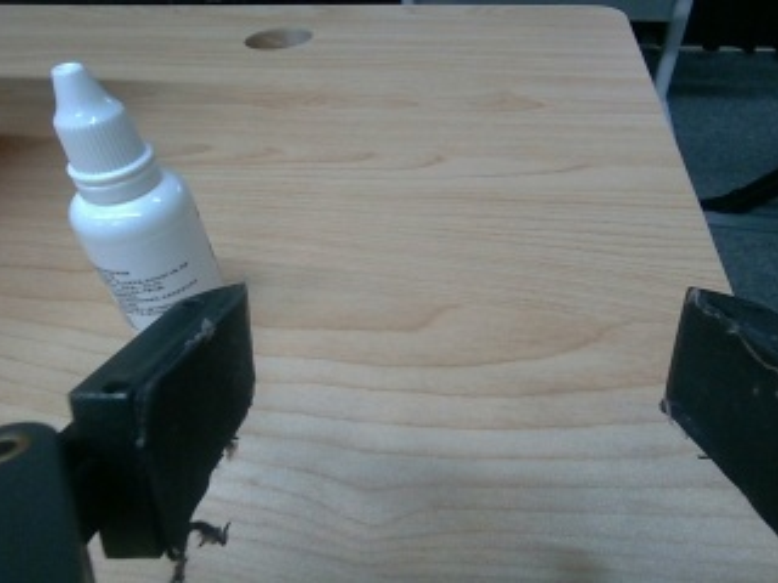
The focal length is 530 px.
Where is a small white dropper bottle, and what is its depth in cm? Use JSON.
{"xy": [125, 224], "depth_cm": 13.7}
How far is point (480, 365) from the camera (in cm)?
15.8
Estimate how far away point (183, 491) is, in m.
0.07
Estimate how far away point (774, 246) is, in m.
1.03
